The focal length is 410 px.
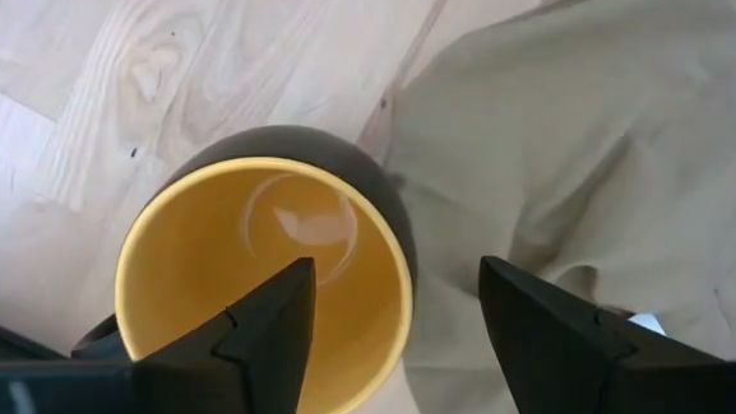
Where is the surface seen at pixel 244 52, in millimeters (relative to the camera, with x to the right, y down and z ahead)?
(-62, -78, 207)

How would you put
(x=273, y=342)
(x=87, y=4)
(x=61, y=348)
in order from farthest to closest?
(x=61, y=348) > (x=87, y=4) > (x=273, y=342)

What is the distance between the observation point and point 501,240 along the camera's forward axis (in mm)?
207

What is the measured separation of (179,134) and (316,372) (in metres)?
0.143

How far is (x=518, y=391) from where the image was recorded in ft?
0.284

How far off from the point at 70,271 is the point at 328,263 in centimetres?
14.1

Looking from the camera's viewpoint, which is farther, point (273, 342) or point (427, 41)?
point (427, 41)

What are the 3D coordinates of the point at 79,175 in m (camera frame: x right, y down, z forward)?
(-0.151, -0.017, 0.212)

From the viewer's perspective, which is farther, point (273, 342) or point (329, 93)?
point (329, 93)

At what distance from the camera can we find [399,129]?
8.11 inches

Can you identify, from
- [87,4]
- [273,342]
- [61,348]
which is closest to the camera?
[273,342]

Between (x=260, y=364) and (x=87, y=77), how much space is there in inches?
8.19

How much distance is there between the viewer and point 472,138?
20.1 centimetres

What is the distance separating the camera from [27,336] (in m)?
0.226

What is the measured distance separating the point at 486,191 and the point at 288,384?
15.0 centimetres

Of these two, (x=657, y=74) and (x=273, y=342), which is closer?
(x=273, y=342)

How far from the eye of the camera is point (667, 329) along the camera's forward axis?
0.226 m

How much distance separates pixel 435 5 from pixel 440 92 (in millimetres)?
46

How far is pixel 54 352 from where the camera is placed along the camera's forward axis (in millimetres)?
227

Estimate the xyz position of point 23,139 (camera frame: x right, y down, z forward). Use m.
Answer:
(-0.177, -0.035, 0.207)

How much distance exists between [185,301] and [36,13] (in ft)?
0.564

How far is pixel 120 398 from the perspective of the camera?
0.115 feet

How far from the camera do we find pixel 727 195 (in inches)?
8.08
